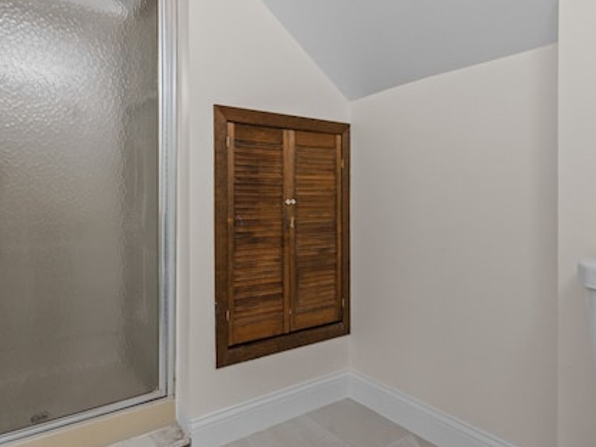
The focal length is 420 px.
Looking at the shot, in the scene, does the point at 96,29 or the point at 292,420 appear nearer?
the point at 96,29

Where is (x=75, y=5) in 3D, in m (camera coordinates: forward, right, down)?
(1.48, -0.80, -0.79)

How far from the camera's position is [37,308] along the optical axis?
1.46 metres

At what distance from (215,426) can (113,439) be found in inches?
15.0

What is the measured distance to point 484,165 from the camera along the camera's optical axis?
155cm

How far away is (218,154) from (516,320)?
127cm

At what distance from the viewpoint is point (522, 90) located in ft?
4.68

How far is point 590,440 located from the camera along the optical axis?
121 cm

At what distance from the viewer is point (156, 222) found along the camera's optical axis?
1687 mm

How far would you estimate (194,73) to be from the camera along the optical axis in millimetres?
1624

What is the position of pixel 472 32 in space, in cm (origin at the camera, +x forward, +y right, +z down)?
(145, 61, -67)

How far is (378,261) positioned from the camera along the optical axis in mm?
1987

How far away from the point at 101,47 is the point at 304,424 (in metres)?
1.77

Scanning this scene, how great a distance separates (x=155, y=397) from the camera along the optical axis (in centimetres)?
169

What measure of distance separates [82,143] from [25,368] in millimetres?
813

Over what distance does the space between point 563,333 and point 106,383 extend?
1.60m

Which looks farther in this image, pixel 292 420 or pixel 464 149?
pixel 292 420

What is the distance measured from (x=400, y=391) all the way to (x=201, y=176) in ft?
4.24

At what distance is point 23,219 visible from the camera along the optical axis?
4.67 ft

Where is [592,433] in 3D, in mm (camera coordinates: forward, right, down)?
(1204, 844, 601)

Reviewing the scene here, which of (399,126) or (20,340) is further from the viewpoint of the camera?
(399,126)
